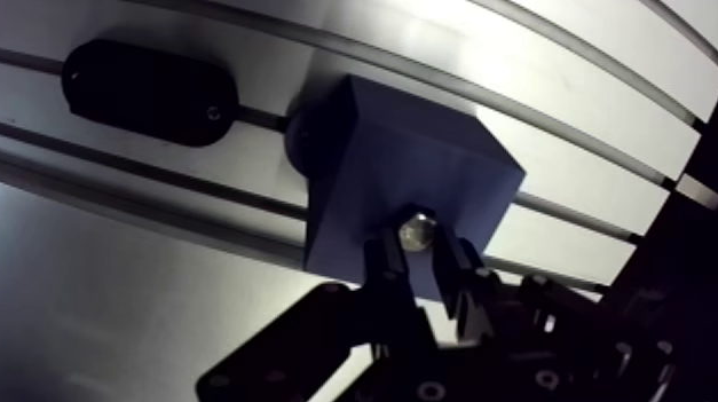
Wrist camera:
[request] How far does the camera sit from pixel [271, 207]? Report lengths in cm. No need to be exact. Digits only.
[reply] 26
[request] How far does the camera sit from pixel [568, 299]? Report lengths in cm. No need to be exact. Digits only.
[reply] 12
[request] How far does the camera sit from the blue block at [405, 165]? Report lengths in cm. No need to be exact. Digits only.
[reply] 17
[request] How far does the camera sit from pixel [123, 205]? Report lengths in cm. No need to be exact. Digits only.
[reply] 25
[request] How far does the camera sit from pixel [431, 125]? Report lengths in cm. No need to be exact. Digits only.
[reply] 18
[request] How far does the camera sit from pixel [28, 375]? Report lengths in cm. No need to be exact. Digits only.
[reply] 32
